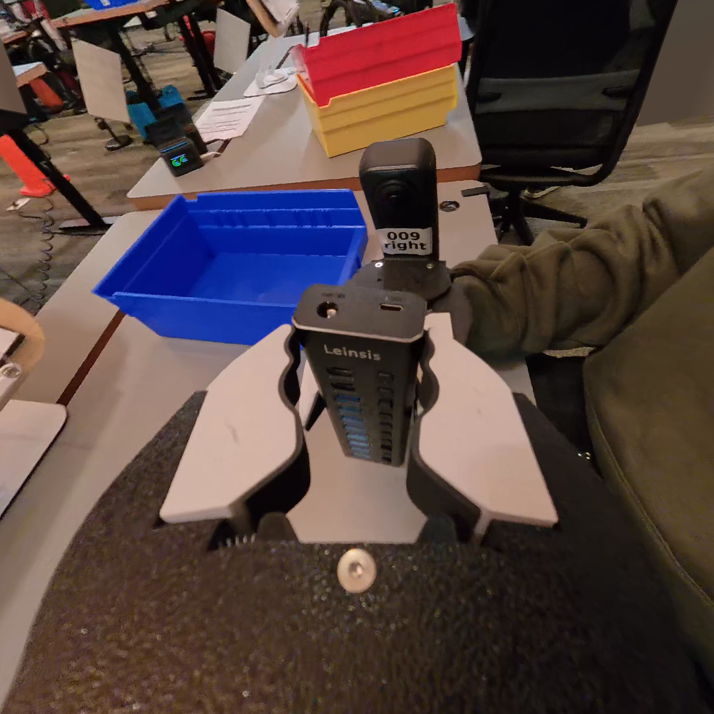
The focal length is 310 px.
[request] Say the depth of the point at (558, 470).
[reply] I'd estimate 6.9 centimetres.
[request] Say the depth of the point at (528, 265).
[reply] I'd estimate 30.8 centimetres.
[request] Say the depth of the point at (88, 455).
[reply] I'd estimate 37.4 centimetres.
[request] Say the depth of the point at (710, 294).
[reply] I'd estimate 23.8 centimetres.
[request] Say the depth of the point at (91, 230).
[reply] I'd estimate 209.1 centimetres.
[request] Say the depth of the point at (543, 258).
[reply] I'd estimate 30.4 centimetres.
